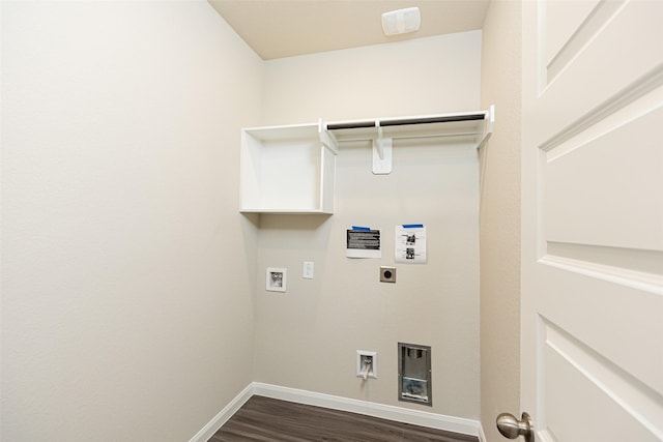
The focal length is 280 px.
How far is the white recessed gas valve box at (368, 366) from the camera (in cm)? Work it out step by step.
Opposite edges: (365, 351), (365, 379)
Real span ≈ 20.2 cm
Span in pixels = 379 - 351 = 28 px
Distance = focal length * real span / span in pixels = 280 * 20.2 / 28 = 202.0 cm
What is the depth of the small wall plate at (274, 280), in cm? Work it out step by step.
Opposite edges: (276, 267), (276, 291)
Real span ≈ 19.0 cm
Span in pixels = 291 - 267 = 24 px
Distance = focal length * real span / span in pixels = 280 * 19.0 / 24 = 221.7 cm
